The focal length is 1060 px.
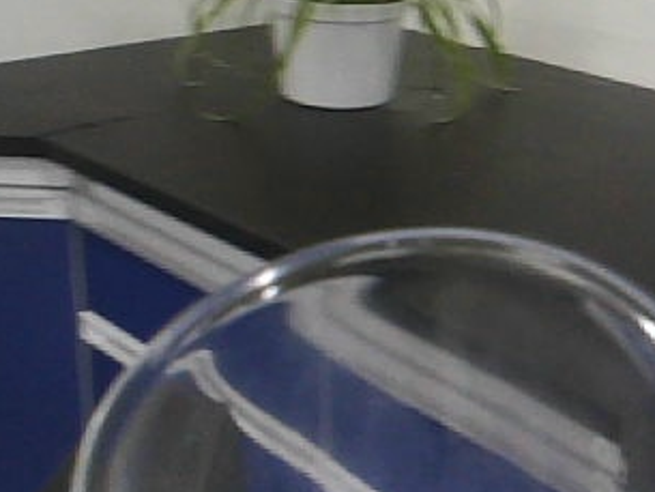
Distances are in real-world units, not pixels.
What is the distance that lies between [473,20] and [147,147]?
48.0 centimetres

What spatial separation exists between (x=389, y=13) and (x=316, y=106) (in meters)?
0.142

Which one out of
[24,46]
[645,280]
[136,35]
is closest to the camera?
[645,280]

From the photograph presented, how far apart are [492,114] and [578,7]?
0.309 m

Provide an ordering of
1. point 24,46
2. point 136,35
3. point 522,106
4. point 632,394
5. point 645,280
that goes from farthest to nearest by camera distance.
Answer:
point 136,35 > point 24,46 > point 522,106 > point 645,280 > point 632,394

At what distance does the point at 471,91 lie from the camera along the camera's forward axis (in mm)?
1358

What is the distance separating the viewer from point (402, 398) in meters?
0.125

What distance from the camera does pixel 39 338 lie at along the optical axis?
1.262 m

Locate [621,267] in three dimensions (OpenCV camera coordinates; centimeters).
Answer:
(24.4, 1.8, 86.2)

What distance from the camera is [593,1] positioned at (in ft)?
4.743

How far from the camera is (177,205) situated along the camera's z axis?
3.268ft

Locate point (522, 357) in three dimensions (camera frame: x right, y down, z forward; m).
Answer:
(0.022, 0.013, 0.120)

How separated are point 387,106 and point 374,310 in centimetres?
117.3

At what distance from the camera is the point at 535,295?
0.119 m

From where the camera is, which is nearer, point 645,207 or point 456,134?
point 645,207

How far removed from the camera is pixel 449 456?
4.88 inches

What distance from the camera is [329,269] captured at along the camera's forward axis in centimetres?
12.3

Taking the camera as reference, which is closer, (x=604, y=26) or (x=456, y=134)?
(x=456, y=134)

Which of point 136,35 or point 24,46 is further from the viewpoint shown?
point 136,35

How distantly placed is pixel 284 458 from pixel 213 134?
41.56 inches

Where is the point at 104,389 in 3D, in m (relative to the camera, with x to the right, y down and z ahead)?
(-0.247, 0.159, 1.229)

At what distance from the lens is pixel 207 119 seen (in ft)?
3.994

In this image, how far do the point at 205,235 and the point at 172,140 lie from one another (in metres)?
0.199
